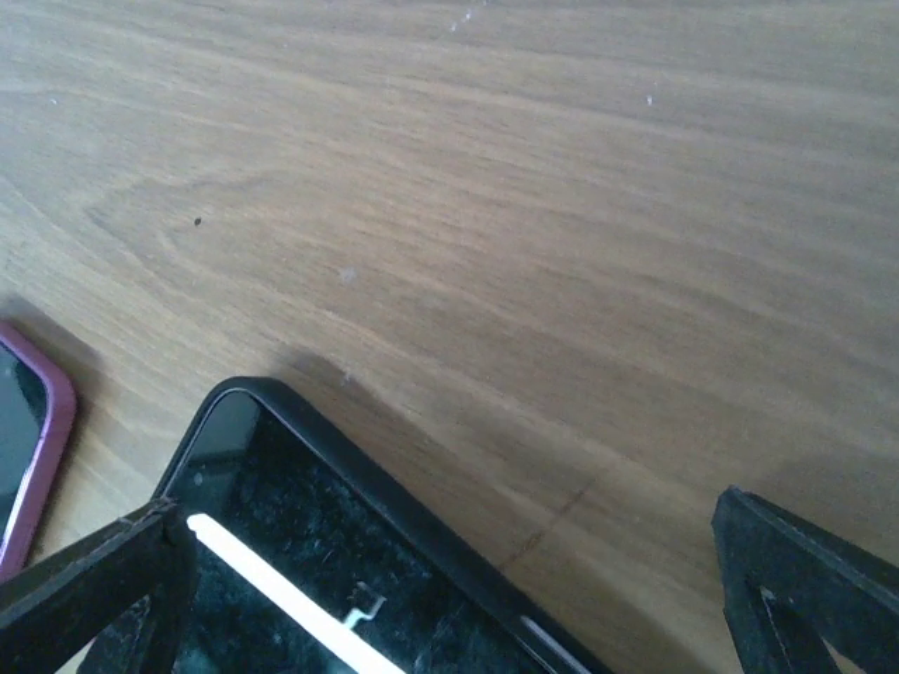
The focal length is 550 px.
Taking the matte black case near <472, 575> as reference, the purple phone near <35, 389> appears on the left side in the photo.
best vertical move in the frame to get closer to the matte black case near <472, 575>: down
toward the purple phone near <35, 389>, the camera-relative depth direction for the matte black case near <472, 575>: farther
Toward the matte black case near <472, 575>, the purple phone near <35, 389> must move in the image in this vertical direction: down.
